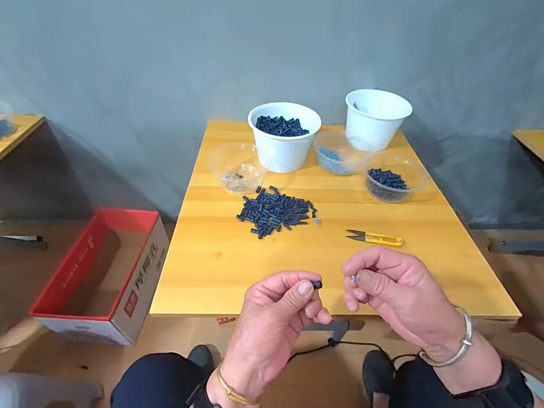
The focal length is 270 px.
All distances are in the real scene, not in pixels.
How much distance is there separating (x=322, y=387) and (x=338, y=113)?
764 mm

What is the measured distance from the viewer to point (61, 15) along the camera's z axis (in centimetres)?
62.5

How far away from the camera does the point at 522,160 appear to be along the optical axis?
2.828ft

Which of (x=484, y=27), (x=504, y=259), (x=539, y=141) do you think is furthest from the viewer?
(x=504, y=259)

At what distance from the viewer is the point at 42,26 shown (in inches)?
25.04

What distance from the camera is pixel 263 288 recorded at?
28.2 centimetres

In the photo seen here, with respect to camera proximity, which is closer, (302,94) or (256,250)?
(256,250)

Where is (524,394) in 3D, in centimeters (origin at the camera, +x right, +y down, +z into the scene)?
(21.7, 16.4, 23.1)

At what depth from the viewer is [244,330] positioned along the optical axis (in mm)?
251

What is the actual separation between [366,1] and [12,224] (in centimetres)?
147.0

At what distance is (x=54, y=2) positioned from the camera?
0.609 metres

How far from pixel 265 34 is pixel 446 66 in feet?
1.491

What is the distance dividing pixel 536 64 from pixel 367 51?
432mm

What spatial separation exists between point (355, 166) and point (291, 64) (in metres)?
0.302

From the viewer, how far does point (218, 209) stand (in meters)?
0.554

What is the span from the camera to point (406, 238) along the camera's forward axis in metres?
0.523

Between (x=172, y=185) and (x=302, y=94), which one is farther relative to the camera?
(x=172, y=185)

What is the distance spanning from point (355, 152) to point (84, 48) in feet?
2.404

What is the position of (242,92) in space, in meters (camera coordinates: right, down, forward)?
(-0.078, -0.299, 0.720)

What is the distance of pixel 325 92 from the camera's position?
728mm

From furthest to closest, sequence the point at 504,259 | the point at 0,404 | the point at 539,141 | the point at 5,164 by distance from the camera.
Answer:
the point at 504,259 > the point at 5,164 > the point at 539,141 > the point at 0,404

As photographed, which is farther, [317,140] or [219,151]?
[317,140]

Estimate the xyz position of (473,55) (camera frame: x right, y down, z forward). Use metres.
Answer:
(0.497, -0.367, 0.663)
